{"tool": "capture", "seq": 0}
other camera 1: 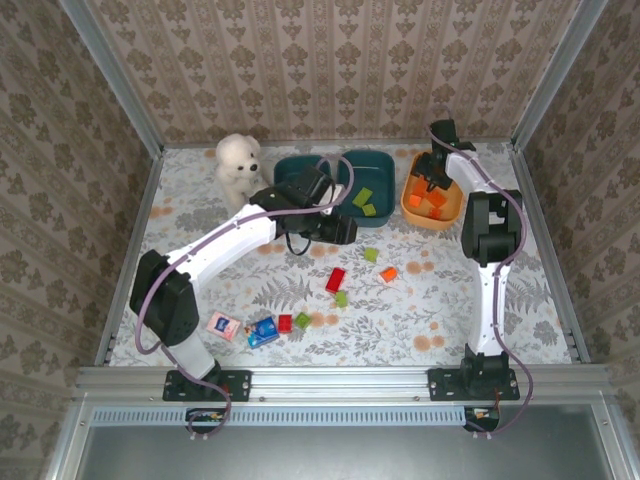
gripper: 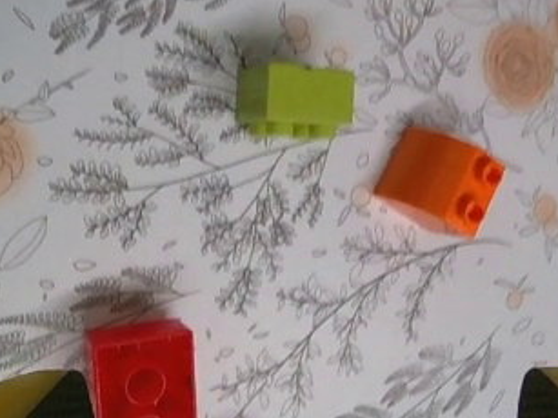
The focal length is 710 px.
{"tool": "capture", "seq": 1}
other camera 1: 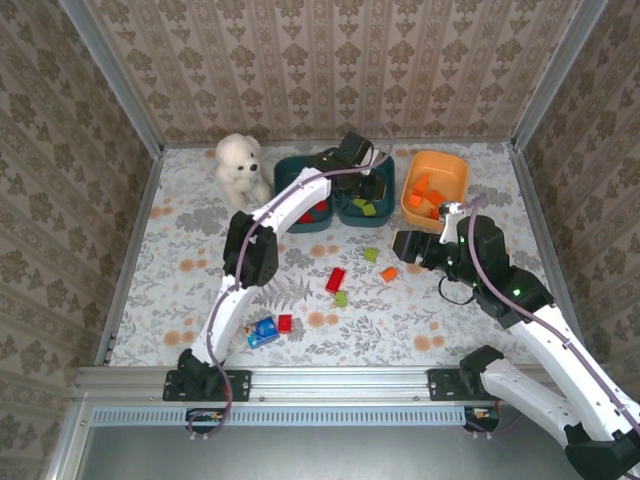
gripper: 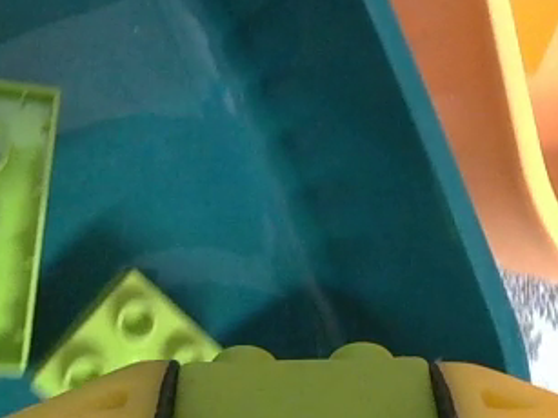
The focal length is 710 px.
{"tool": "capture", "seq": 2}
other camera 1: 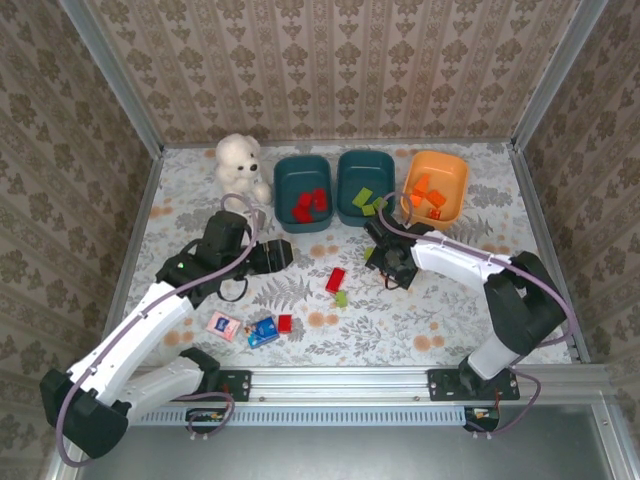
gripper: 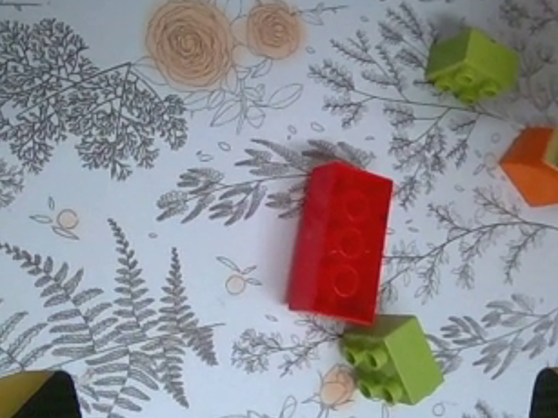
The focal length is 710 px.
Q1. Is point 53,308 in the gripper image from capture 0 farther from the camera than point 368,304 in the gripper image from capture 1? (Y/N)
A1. Y

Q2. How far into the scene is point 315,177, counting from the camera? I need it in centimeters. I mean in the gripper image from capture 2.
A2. about 30.8 centimeters

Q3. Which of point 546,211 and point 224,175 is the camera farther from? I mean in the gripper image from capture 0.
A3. point 546,211

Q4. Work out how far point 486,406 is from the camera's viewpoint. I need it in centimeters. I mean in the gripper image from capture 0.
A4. about 30.9 centimeters

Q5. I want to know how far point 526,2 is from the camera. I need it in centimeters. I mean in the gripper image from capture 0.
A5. about 30.4 centimeters

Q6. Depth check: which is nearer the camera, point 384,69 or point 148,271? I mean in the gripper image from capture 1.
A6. point 384,69

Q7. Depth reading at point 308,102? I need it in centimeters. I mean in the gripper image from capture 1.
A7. about 17.1 centimeters

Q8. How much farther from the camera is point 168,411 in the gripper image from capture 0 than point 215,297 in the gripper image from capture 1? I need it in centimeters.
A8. 4.3 centimeters

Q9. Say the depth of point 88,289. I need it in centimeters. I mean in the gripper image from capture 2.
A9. about 27.0 centimeters

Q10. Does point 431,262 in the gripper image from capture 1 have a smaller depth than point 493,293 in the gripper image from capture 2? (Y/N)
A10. Y

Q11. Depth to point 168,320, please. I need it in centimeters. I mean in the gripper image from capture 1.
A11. about 16.5 centimeters

